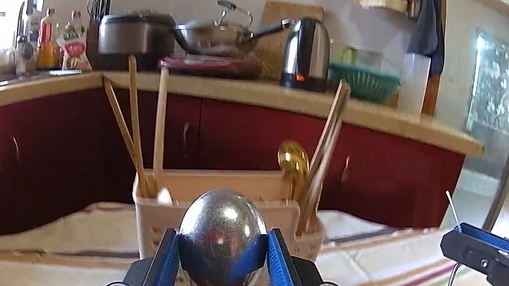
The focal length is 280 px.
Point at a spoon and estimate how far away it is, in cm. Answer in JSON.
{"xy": [293, 162], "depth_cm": 30.0}
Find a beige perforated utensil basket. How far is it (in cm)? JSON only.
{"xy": [265, 188], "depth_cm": 29.3}
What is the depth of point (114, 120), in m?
0.864
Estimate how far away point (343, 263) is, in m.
0.375
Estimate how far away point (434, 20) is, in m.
0.784
